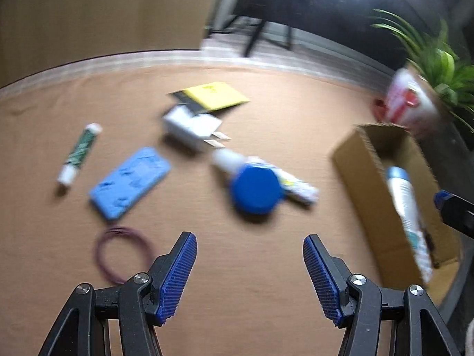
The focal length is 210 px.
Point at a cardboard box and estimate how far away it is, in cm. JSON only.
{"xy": [373, 203], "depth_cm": 22.4}
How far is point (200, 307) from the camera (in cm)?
15.3
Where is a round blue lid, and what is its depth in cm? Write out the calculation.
Location: (257, 191)
Edges: (240, 209), (272, 171)
Apparent size = sqrt((272 - 240)^2 + (209 - 171)^2) = 50 px
Physical size ≈ 4.8 cm
Distance = focal length * physical size / apparent size = 210 * 4.8 / 50 = 20.2 cm
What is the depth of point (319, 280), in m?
0.086
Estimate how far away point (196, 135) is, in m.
0.201
